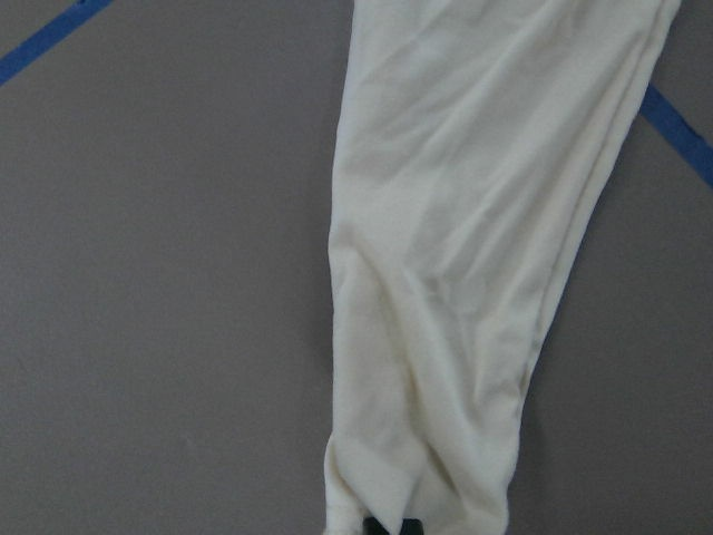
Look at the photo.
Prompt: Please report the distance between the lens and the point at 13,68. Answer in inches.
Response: approximately 8.0 in

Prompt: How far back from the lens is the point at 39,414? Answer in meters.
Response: approximately 0.181 m

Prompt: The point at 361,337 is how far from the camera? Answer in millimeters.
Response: approximately 164 mm

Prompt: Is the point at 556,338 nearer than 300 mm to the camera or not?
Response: yep

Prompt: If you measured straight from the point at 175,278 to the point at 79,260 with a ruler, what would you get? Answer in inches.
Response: approximately 1.5 in

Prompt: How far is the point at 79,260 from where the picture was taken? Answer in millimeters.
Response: approximately 188 mm

